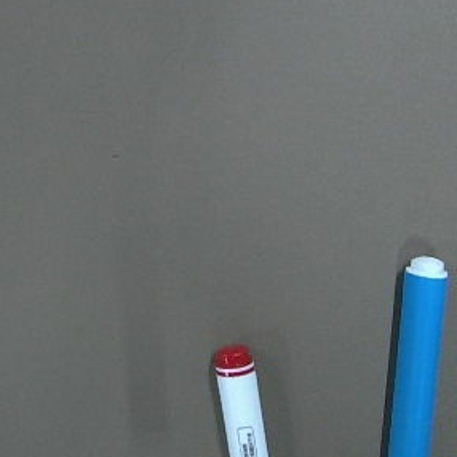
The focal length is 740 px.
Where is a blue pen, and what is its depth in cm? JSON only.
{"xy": [425, 285], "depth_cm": 27.5}
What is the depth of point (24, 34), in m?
0.301
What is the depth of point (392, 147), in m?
0.285
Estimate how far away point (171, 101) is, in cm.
29.5
